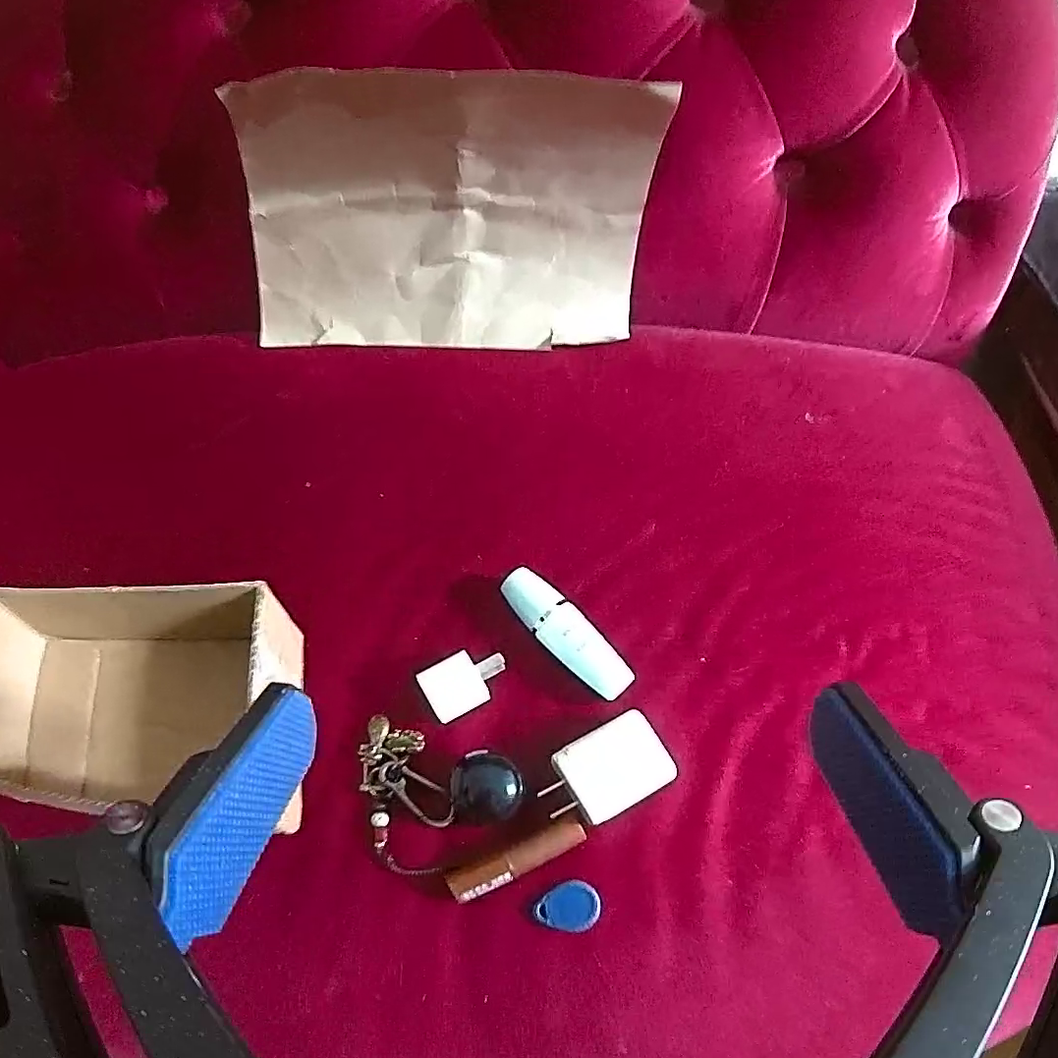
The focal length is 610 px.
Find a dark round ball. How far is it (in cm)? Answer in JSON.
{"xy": [487, 790], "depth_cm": 26.2}
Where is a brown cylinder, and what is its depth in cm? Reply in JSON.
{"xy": [515, 859], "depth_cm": 26.1}
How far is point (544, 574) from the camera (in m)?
0.36
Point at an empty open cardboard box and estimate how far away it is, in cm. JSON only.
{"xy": [117, 701], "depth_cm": 27.8}
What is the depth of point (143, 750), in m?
0.27
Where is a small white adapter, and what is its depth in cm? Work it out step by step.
Pixel: (456, 687)
Opposite edges: (425, 702), (504, 661)
Apparent span = sqrt((504 - 425)**2 + (702 - 661)**2) = 89 px
True span ~ 4.6 cm
Distance = focal length * true span / apparent span = 610 * 4.6 / 89 = 31.5 cm
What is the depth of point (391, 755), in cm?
29.0
